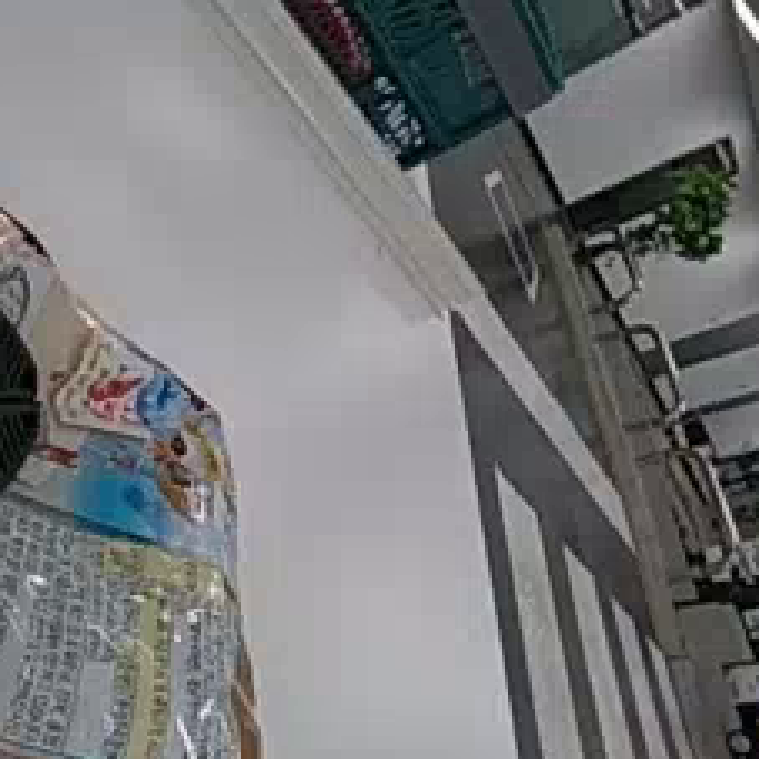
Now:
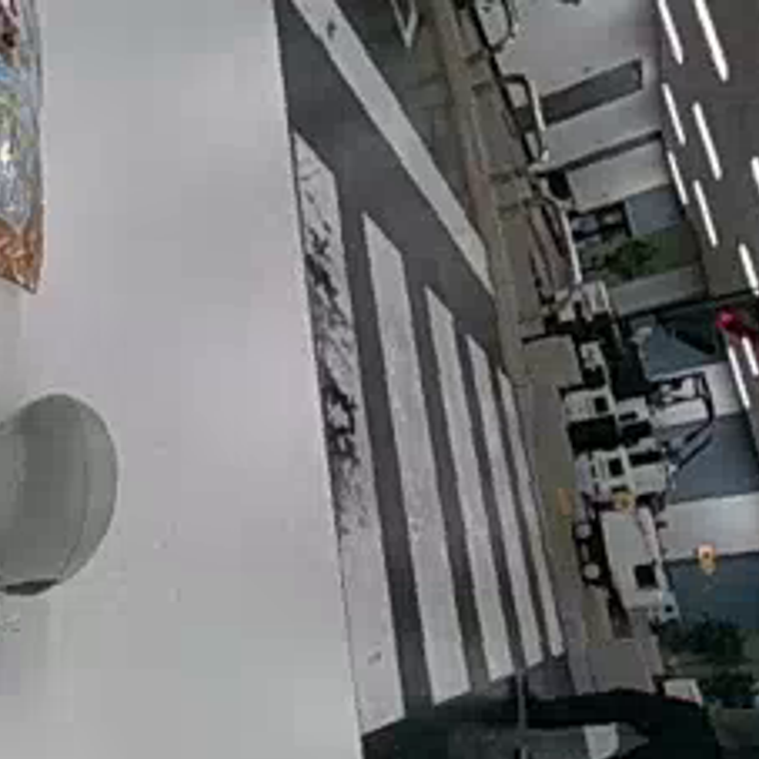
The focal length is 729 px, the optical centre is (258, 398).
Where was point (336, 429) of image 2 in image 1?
hidden
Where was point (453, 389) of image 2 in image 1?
[598, 660]
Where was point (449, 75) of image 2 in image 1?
[573, 326]
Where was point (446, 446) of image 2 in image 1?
[597, 739]
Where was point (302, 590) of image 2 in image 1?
out of view
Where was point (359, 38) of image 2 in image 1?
[485, 296]
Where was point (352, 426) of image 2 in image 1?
hidden
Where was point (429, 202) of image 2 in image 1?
[561, 452]
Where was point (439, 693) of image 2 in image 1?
out of view
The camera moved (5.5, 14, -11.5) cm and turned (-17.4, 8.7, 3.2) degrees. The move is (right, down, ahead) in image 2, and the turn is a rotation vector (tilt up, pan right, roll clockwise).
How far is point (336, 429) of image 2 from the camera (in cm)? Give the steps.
In image 1: hidden, so can't triangulate
Depth by eye ≈ 262.2 cm
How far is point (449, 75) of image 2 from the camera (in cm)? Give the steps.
In image 1: (573, 326)
Lens distortion: small
Without the rotation = (573, 326) rotated by (17.4, -8.7, -3.2) degrees = (457, 83)
Shift in x = 457 − 449 = 8 px, too small to triangulate
Depth by eye ≈ 713.9 cm
